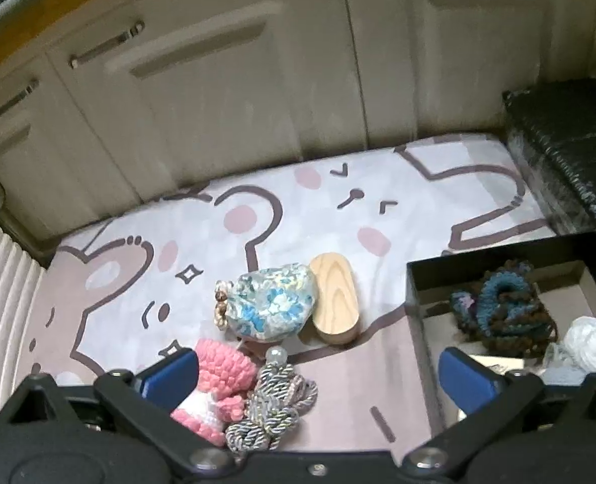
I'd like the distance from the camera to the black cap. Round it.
Not in this picture.

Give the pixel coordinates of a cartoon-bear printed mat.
(x=123, y=307)

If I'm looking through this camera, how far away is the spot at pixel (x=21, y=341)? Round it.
46cm.

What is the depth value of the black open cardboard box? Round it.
29cm.

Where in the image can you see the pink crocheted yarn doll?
(x=219, y=383)

